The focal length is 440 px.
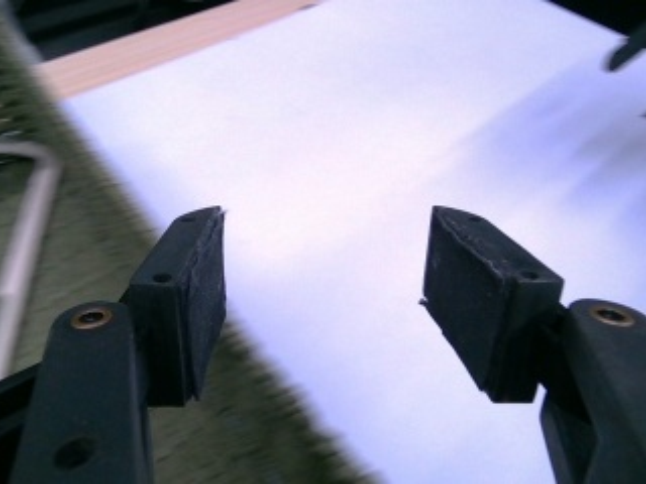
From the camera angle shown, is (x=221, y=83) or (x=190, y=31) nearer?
(x=221, y=83)

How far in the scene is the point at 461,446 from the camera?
0.808ft

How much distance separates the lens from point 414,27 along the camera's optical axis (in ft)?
1.702

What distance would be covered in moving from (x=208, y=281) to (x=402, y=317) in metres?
0.216

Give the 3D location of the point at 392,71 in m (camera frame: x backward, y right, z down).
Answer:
(-0.458, 0.072, -0.177)

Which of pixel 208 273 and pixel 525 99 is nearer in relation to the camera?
pixel 208 273

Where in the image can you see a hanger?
(23, 230)

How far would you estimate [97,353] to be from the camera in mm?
62

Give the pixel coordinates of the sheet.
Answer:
(356,132)

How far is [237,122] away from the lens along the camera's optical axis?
15.22 inches

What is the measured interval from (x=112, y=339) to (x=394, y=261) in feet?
0.869

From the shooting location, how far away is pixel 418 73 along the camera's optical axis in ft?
1.514

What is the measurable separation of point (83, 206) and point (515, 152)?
36.5 centimetres

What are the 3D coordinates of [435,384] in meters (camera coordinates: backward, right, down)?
(-0.266, 0.067, 0.085)

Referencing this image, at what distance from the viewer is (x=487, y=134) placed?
0.414 metres

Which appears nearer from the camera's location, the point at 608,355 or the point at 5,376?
the point at 608,355

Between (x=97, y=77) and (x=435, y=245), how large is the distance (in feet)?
1.443

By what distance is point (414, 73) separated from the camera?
1.512 feet

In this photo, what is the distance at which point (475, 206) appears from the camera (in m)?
0.359
